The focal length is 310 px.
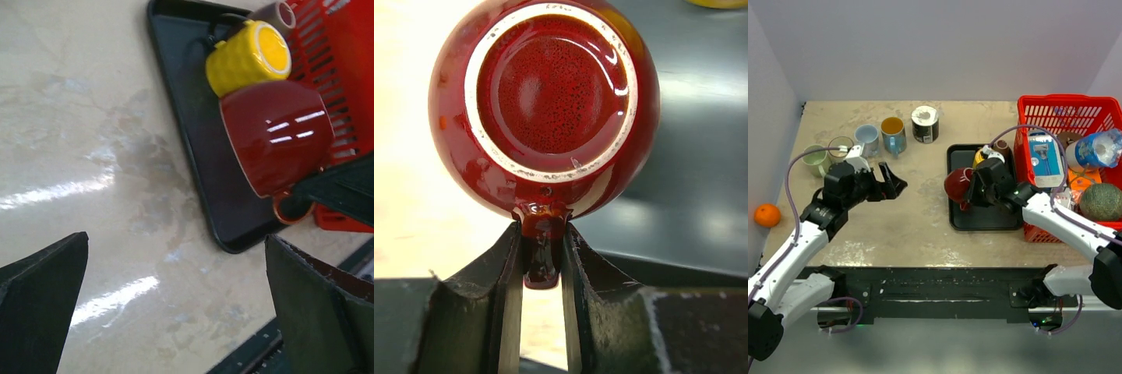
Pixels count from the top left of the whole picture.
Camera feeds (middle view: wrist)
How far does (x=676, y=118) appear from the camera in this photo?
0.218m

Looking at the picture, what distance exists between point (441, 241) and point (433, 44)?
185 mm

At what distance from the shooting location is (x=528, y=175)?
0.323ft

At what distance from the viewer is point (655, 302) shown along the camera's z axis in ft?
0.109

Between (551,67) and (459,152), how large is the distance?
42 mm

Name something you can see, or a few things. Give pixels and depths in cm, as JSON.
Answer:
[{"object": "red mug", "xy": [555, 86], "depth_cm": 9.8}]

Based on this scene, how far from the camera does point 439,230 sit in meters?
0.300

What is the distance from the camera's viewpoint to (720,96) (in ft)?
0.682

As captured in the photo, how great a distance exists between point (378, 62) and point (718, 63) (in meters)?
0.289

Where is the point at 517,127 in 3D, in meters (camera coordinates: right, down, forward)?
(-0.014, -0.019, 0.099)

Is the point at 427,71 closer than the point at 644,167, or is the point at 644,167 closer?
the point at 644,167

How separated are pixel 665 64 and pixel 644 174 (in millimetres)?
78

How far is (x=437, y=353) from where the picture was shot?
1.33 inches

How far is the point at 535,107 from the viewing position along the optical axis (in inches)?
3.89

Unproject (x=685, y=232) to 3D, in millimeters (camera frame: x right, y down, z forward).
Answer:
(92, 33, 231)

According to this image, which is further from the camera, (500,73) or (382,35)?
(382,35)

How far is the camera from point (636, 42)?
0.101m

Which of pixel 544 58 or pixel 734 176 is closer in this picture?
pixel 544 58
